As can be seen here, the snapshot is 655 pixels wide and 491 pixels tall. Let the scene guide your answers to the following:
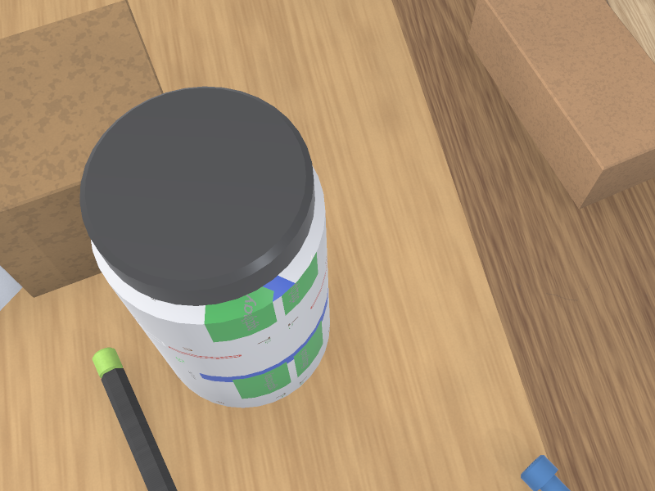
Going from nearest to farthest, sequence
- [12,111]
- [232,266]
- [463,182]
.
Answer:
[232,266] < [12,111] < [463,182]

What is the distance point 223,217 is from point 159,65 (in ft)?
0.671

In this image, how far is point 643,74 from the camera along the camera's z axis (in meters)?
0.326

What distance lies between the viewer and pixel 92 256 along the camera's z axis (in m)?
0.312

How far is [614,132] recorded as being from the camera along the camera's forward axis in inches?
12.35

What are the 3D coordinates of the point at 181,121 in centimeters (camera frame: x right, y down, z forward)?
(-4.1, -3.4, 20.9)

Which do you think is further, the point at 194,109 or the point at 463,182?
the point at 463,182

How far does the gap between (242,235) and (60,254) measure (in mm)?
136

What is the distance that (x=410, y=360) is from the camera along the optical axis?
0.309m

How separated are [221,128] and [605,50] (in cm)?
20.3

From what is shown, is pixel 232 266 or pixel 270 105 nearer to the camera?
pixel 232 266

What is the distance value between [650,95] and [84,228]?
24.0 cm

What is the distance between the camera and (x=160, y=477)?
28.2 cm

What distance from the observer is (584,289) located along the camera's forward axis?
323mm

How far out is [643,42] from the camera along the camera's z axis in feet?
4.082

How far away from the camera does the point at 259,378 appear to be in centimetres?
26.3

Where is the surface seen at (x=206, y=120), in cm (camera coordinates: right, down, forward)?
(-3.4, -3.5, 20.9)
